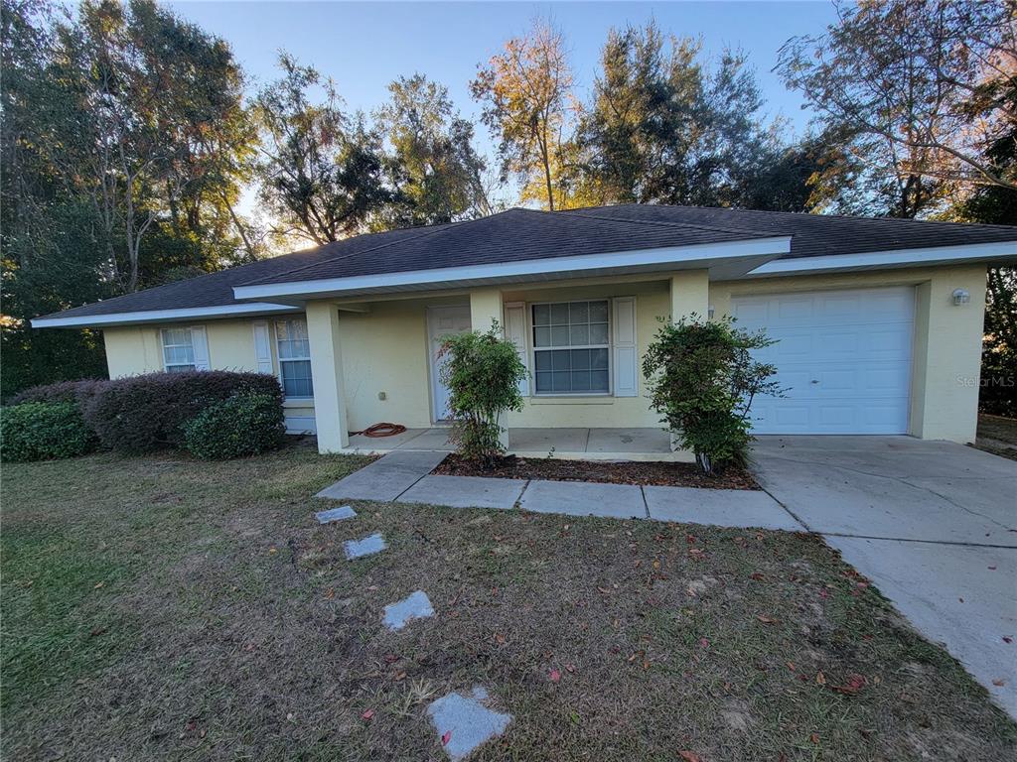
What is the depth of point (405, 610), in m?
2.426
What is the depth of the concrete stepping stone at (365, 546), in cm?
321.1
